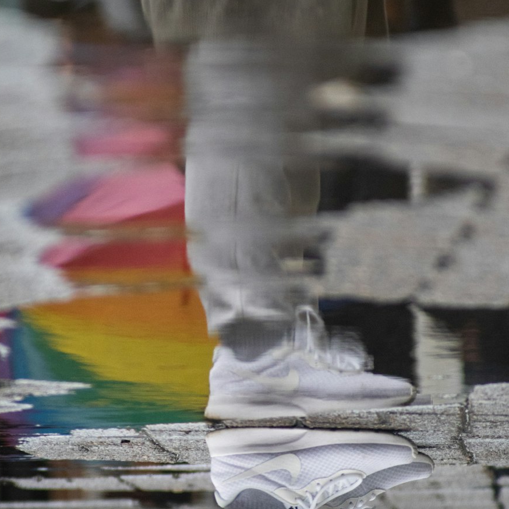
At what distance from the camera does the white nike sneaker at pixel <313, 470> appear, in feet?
5.2 ft
